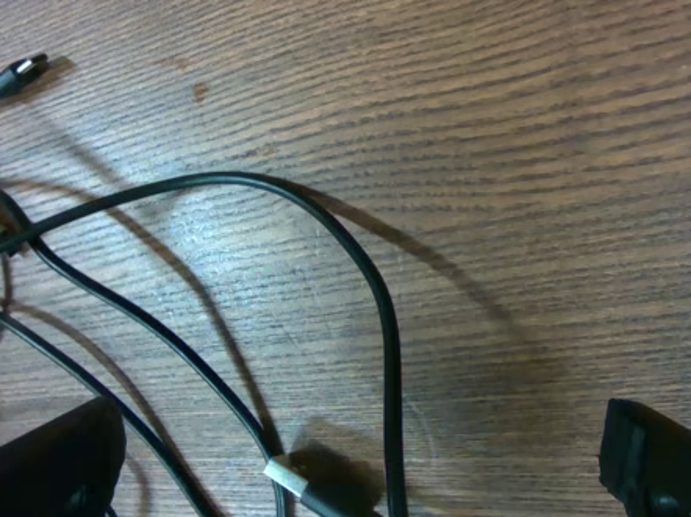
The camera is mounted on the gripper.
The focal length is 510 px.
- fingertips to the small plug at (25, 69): 15 centimetres
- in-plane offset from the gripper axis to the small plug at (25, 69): 11 centimetres to the left and 5 centimetres up
